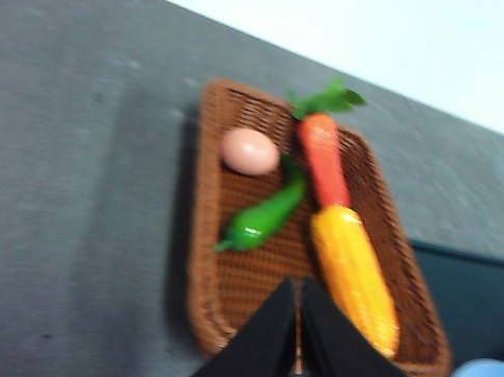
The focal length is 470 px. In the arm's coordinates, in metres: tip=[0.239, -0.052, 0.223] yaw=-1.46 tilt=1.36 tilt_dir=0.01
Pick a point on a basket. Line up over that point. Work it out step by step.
Basket: at (227, 290)
Going straight down, the gripper lands: below the image
Offset right in the image: about 0.028 m
Offset up in the image: about 0.160 m
Image right, in the arm's axes = (cos(yaw), sin(yaw)) = (cos(-1.46), sin(-1.46)) = (0.111, -0.994)
Image up, in the arm's axes = (-sin(yaw), cos(yaw)) = (0.994, 0.111)
Move = offset right * image right + offset up * image up = 0.028 * (0.111, -0.994) + 0.160 * (0.994, 0.111) = (0.162, -0.010) m
New position = tip + move = (0.239, -0.052) + (0.162, -0.010) = (0.401, -0.062) m
Length of the move = sqrt(0.162^2 + (-0.010)^2) = 0.162 m
Lined up to begin with (within 0.02 m)? 0.162 >= 0.02, so no
